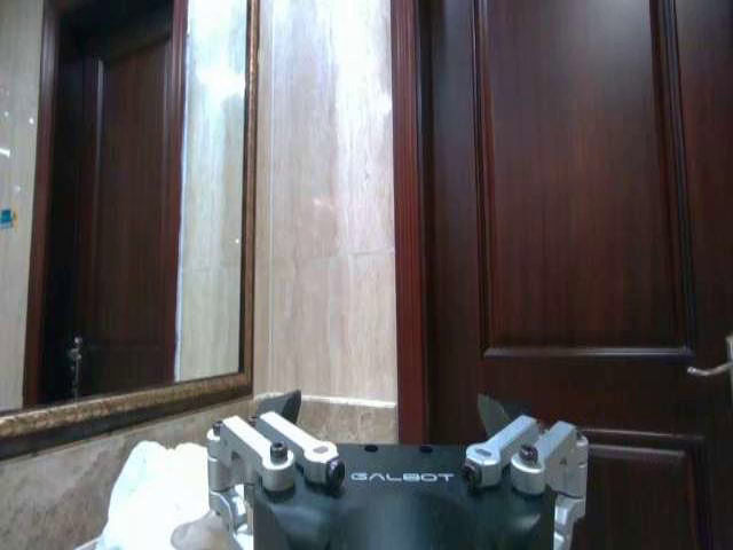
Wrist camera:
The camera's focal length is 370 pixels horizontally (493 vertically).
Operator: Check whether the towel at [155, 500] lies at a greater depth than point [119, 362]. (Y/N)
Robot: N.
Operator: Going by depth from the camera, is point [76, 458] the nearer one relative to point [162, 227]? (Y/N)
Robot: Y.
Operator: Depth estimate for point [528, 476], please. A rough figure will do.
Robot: That's 5 inches.
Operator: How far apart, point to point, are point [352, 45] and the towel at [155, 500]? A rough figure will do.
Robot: It's about 37 inches.
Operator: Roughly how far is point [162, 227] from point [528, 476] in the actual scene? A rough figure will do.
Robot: I'd say 59 inches.
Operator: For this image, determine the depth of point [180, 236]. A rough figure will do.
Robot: That's 48 inches.
